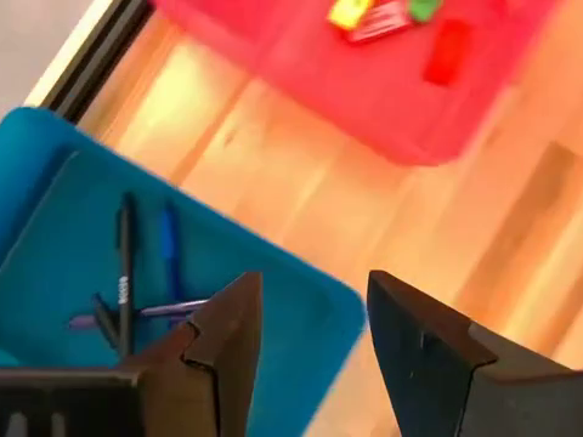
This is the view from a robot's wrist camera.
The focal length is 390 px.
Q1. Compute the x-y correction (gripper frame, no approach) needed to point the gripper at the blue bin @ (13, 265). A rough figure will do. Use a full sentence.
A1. The in-plane displacement from the gripper axis to the blue bin @ (13, 265) amounts to 22 centimeters left and 8 centimeters down.

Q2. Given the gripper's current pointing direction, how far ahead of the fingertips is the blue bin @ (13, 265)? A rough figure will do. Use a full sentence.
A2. In the pointing direction, the distance still to close between the jaws and the blue bin is 17 centimeters.

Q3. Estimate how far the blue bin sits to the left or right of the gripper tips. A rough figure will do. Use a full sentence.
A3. The left/right displacement of the blue bin relative to the tool tip is 22 centimeters left.

